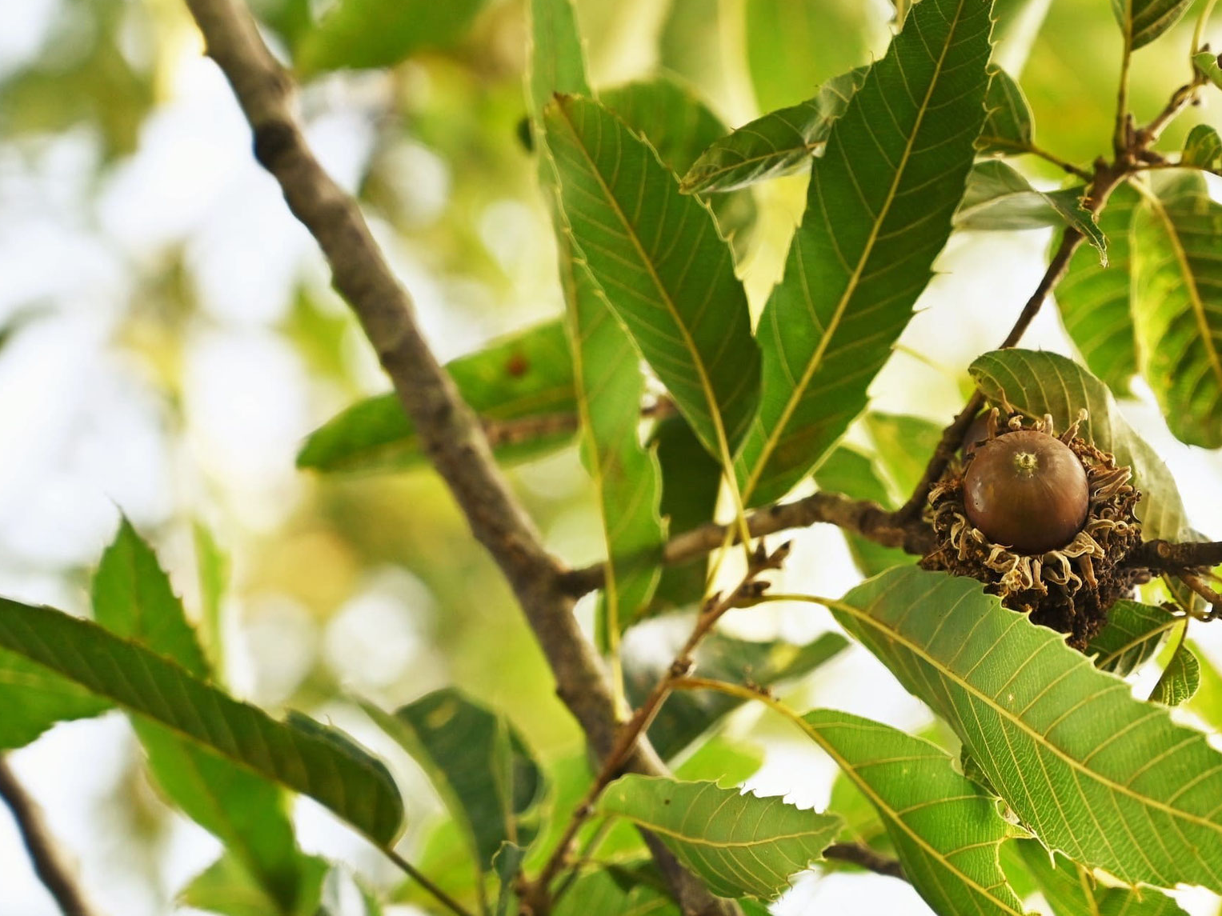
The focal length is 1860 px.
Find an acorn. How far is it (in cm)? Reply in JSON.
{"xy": [1039, 523], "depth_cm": 28.7}
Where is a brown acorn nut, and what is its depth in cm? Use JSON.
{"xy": [1026, 491], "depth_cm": 28.6}
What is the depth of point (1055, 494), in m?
0.286
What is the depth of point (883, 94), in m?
0.300
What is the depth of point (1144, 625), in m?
0.305
